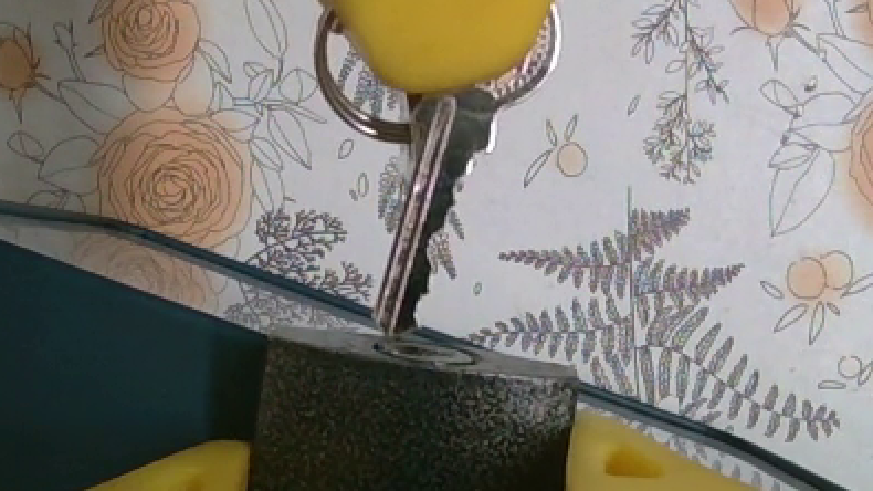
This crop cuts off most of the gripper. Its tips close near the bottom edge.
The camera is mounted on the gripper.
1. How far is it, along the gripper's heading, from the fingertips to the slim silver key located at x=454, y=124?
About 1.1 cm.
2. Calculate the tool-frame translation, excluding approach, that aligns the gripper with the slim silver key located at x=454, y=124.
0.6 cm right / 3.7 cm up.
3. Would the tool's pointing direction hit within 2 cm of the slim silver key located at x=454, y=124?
No.
